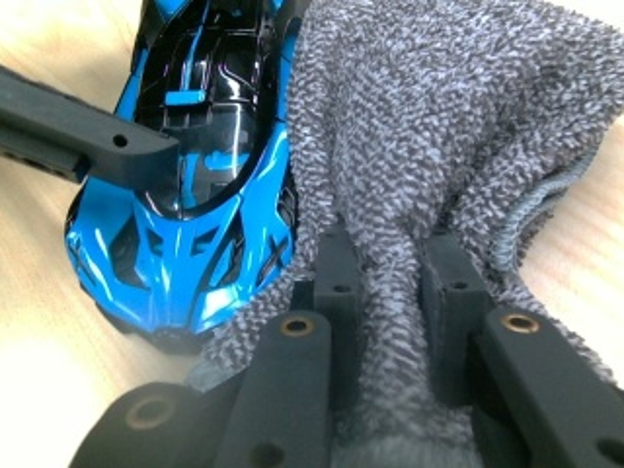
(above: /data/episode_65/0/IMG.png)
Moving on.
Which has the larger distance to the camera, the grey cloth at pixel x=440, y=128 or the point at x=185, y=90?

the point at x=185, y=90

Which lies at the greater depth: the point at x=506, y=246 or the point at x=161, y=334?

the point at x=161, y=334

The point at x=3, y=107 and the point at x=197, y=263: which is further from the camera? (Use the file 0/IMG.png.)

the point at x=197, y=263

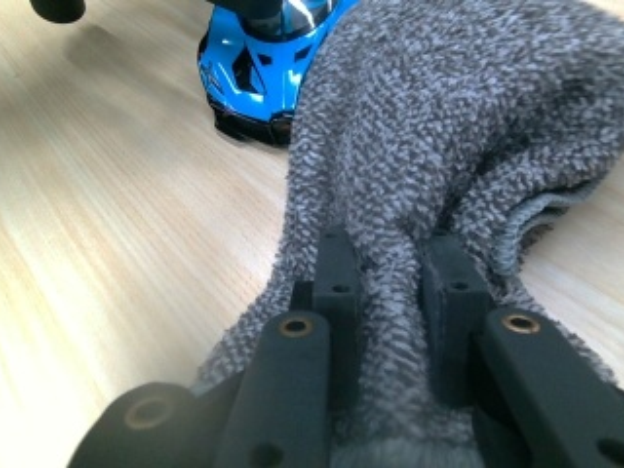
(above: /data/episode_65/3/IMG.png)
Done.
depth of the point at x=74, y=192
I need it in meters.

approximately 0.182 m

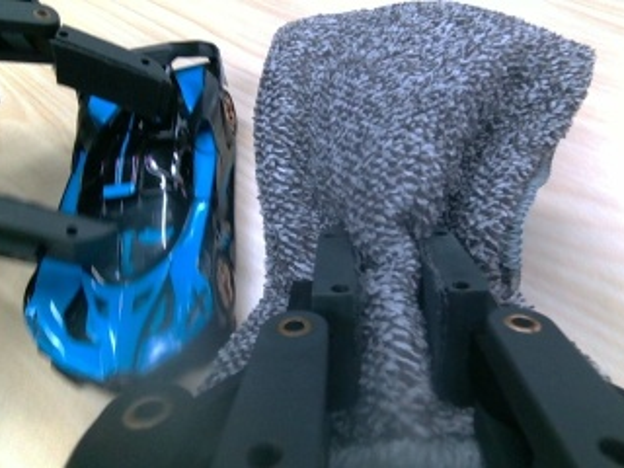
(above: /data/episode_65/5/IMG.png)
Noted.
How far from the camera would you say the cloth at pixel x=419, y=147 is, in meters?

approximately 0.079 m

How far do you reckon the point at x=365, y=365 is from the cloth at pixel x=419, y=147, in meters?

approximately 0.041 m

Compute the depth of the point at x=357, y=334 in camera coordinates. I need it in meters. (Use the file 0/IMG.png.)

approximately 0.069 m

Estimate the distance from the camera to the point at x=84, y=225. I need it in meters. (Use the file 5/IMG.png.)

approximately 0.130 m

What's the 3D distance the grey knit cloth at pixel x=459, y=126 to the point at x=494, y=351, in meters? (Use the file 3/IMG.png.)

approximately 0.044 m

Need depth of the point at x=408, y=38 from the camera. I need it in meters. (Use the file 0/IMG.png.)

approximately 0.093 m

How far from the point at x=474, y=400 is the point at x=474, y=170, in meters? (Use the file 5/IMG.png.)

approximately 0.044 m

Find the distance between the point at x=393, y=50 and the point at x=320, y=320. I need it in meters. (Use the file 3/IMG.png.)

approximately 0.063 m

